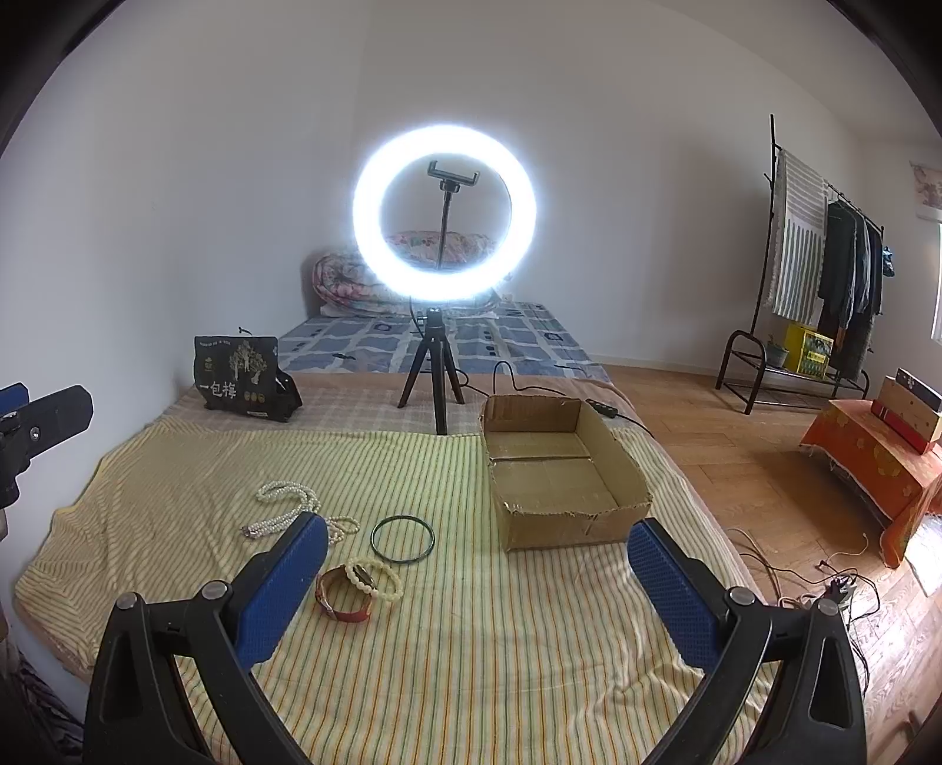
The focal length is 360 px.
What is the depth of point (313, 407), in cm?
62.8
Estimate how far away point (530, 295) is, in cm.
179.0
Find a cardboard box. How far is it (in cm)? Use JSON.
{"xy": [564, 484], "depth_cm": 46.5}
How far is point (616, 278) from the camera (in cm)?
173.5
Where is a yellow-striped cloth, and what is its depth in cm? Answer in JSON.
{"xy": [537, 654], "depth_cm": 25.6}
